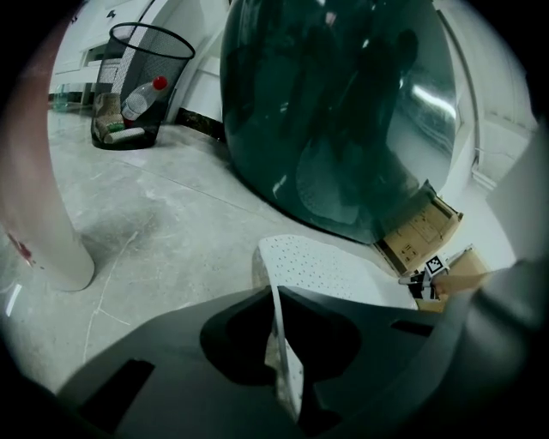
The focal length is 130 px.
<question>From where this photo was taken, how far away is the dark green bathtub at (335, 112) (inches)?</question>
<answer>6.7</answer>
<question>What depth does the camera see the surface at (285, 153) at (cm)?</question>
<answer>24.4</answer>
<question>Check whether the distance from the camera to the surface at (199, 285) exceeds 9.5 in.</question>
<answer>No</answer>
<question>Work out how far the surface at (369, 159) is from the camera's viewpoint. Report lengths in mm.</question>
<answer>225</answer>
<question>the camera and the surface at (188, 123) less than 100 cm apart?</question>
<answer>Yes</answer>
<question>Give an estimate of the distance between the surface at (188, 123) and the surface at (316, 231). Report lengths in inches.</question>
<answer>34.6</answer>
